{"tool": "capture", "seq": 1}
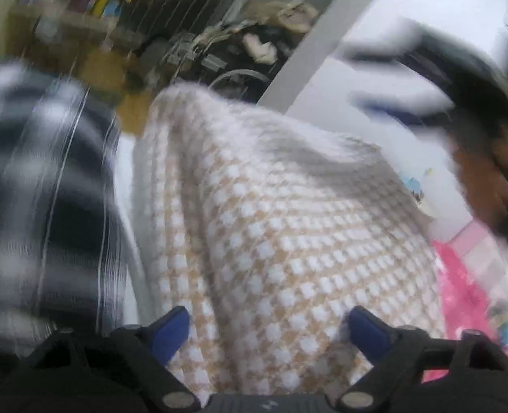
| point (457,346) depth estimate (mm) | 71 |
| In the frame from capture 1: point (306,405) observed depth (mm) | 56 |
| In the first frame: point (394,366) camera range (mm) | 66 |
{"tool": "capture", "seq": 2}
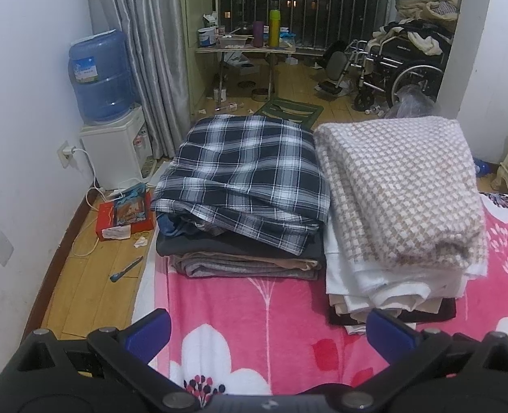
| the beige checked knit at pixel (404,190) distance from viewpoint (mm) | 329 |
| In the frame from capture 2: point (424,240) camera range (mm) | 290 |
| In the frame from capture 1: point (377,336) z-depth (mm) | 97 |
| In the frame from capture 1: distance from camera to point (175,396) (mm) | 59 |
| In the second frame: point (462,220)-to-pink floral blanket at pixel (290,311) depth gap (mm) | 139 |
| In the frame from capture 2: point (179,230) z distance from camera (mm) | 412 |
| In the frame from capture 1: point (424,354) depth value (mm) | 73 |
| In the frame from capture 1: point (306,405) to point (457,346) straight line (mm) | 54 |
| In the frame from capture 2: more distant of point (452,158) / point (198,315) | point (198,315) |
